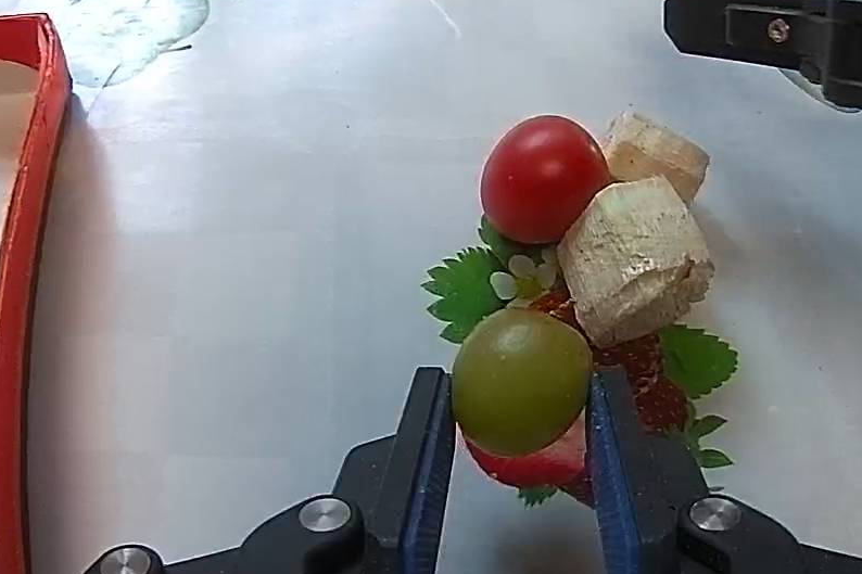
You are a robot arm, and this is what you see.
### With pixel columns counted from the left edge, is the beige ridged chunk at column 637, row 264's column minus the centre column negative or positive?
positive

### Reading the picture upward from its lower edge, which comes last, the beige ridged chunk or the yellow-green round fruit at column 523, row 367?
the beige ridged chunk

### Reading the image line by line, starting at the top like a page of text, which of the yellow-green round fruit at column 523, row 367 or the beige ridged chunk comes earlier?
the beige ridged chunk

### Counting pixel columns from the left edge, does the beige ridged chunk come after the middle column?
yes

